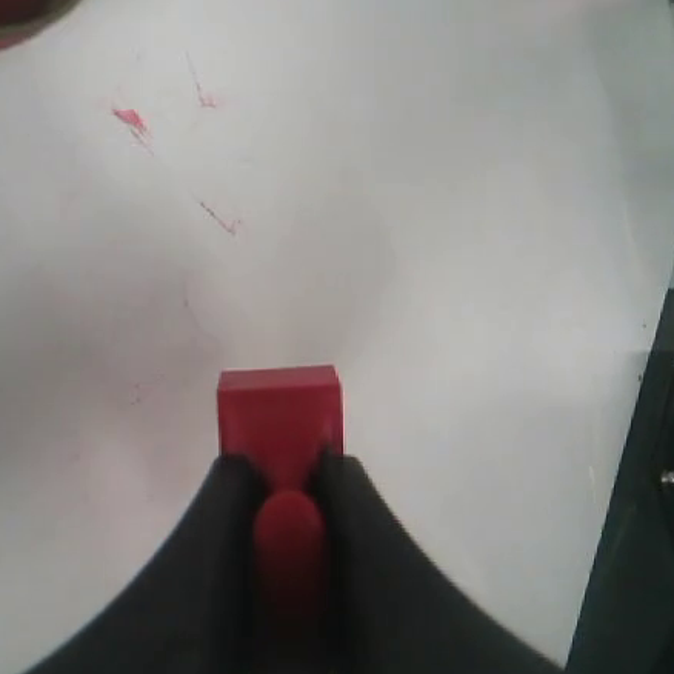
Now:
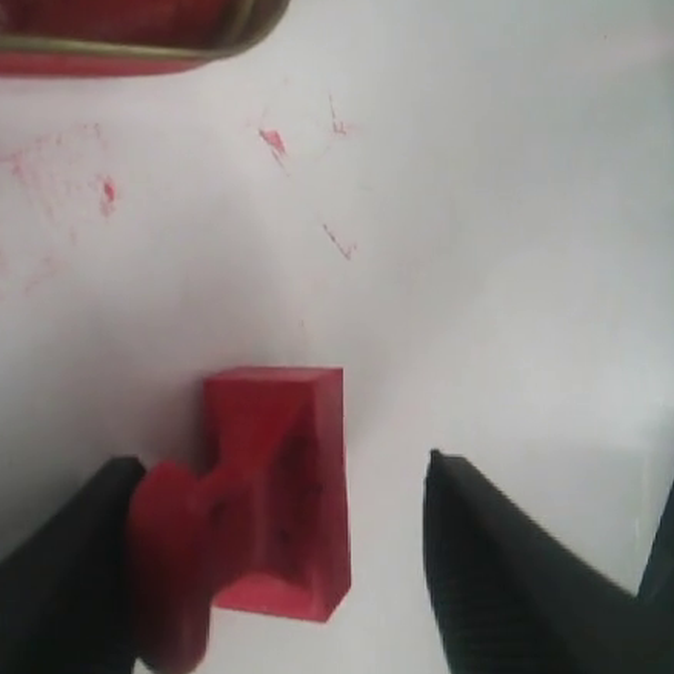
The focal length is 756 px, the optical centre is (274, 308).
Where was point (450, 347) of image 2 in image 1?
[360, 313]
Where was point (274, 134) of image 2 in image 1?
[131, 112]
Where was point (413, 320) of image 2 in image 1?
[314, 290]
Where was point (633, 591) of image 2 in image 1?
[594, 539]
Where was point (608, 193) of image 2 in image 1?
[529, 146]
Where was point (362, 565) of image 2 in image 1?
hidden
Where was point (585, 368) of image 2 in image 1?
[518, 323]
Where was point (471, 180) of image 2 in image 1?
[369, 145]
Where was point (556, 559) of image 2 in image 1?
on the gripper
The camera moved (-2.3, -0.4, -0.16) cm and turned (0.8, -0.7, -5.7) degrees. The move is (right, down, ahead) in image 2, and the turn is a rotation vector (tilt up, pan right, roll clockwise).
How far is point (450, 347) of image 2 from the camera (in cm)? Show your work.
Same point in image 1: (360, 313)
Lens distortion: small
Corrected for the turn = (360, 313) rotated by (-0.8, 0.7, 5.7) degrees = (368, 333)
Shift in x = 368 − 450 = -82 px
Pixels from centre = 368 − 274 = 94 px
Depth = (focal length × move right − pixels from centre × move ahead) / shift = (756 × (-2.3) − 94 × (-0.16)) / (-82) = (-1738.8 − (-15.04)) / (-82) = -1723.76 / (-82) = 21.0 cm
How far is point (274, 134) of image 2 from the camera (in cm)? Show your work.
Same point in image 1: (131, 112)
Lens distortion: small
Corrected for the turn = (131, 112) rotated by (-0.8, 0.7, 5.7) degrees = (161, 111)
Shift in x = 161 − 274 = -113 px
Pixels from centre = 161 − 274 = -113 px
Depth = (focal length × move right − pixels from centre × move ahead) / shift = (756 × (-2.3) − (-113) × (-0.16)) / (-113) = (-1738.8 − 18.08) / (-113) = -1756.88 / (-113) = 15.5 cm
